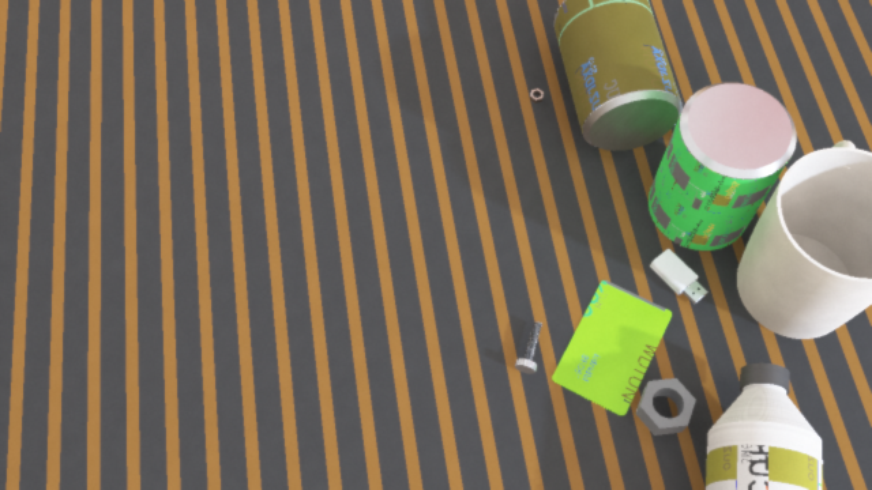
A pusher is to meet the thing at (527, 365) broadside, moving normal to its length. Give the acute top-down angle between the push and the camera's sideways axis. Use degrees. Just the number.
17
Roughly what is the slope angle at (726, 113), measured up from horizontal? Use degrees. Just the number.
0
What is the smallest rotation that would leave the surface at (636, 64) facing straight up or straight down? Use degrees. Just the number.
4
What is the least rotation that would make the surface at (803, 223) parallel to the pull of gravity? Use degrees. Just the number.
5
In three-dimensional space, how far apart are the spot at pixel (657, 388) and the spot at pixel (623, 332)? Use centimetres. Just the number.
5.1
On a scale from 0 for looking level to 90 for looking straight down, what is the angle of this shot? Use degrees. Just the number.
63
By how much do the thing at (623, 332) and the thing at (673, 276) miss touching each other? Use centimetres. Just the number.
1.4
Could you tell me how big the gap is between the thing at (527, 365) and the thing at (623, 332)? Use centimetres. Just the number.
1.3
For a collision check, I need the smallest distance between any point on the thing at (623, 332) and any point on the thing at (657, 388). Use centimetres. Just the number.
0.4
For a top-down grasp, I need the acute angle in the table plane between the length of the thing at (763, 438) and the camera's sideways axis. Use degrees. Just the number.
80
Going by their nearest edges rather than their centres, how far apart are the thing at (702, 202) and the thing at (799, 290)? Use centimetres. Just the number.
0.4
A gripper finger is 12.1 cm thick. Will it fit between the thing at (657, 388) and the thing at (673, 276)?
No
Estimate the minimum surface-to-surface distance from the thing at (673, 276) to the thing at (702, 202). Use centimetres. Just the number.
0.9
